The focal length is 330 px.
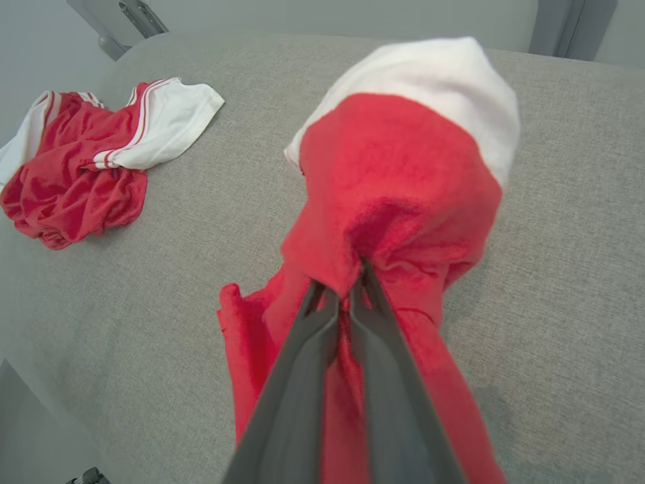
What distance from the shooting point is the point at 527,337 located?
18.7cm

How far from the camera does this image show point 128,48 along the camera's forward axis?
0.814m

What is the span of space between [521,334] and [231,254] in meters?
0.216

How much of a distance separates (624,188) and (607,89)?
8.6 centimetres

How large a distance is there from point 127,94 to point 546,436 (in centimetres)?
55.7

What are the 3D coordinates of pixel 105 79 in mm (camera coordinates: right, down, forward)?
(-323, -242, 487)

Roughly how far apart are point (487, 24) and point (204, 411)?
643mm

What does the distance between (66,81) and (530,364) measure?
0.972 metres

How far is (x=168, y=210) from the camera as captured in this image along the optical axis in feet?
1.047

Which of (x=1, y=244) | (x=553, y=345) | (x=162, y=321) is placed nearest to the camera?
(x=553, y=345)

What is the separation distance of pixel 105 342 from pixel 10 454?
60.9 cm

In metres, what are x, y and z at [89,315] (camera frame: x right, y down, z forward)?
(-0.220, 0.070, 0.313)

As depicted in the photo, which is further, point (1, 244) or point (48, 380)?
point (1, 244)

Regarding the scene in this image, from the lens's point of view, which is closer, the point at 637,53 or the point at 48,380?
the point at 48,380

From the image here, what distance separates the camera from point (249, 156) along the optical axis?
0.309 metres

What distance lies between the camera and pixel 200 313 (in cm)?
26.7

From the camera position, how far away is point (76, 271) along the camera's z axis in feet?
1.115

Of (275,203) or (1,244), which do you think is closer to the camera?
(275,203)

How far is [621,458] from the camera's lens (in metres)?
0.156

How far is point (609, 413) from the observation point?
0.164 m

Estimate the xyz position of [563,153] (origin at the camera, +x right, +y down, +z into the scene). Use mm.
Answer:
(167, -61, 220)

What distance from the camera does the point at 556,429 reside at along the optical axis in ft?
0.554

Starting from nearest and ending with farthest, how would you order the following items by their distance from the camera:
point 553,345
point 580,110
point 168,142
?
point 553,345, point 580,110, point 168,142
